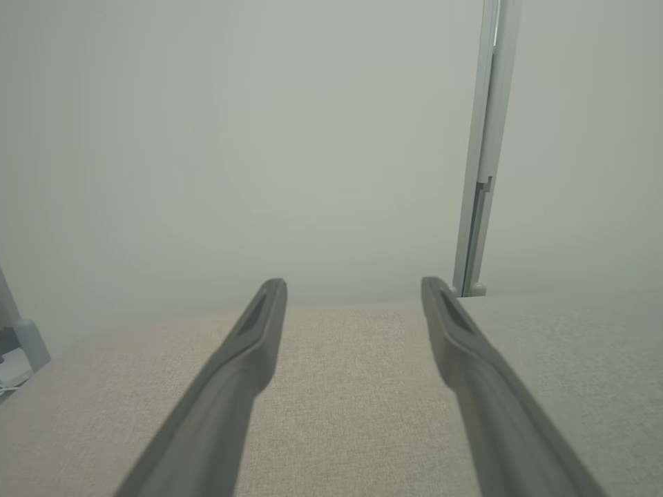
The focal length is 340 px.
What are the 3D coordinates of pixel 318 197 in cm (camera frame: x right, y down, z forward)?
(-2.6, -10.7, 71.2)

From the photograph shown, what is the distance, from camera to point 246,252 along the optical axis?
737mm

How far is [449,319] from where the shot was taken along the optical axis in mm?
86

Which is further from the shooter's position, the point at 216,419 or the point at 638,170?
the point at 638,170

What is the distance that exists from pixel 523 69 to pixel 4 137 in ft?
3.267

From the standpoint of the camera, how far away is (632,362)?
0.329 m

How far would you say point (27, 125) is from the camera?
0.629 metres

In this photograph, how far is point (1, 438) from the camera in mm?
304

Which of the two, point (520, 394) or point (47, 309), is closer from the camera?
point (520, 394)

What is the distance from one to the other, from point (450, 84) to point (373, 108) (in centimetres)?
16.2

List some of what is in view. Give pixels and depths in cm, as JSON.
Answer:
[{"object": "power strip", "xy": [11, 369], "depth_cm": 99.7}]

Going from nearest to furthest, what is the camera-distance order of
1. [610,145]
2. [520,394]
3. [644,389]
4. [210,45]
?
[520,394] < [644,389] < [210,45] < [610,145]

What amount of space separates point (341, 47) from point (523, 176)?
476 mm

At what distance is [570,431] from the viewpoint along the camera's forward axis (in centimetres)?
25.3

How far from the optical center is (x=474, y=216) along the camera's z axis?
756mm

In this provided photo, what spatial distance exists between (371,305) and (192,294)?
450 mm

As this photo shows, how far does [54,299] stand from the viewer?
73.8cm

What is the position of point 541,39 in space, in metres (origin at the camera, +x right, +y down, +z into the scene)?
(0.421, -0.423, 0.636)
